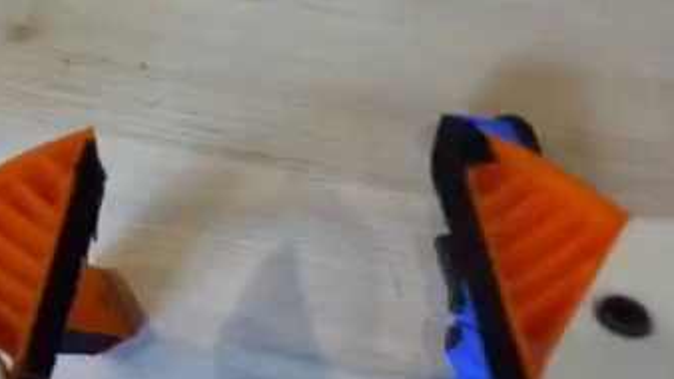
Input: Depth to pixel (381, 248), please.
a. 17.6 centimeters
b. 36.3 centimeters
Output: b.
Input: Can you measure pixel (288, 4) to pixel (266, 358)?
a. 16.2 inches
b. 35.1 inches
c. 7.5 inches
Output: c.
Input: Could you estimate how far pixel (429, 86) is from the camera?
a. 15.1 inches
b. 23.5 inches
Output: a.
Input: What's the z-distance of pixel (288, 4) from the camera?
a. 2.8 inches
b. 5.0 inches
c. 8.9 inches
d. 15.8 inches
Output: d.
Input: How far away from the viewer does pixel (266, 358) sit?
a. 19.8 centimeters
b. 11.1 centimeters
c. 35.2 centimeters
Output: c.
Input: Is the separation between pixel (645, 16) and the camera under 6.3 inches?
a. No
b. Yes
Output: a.
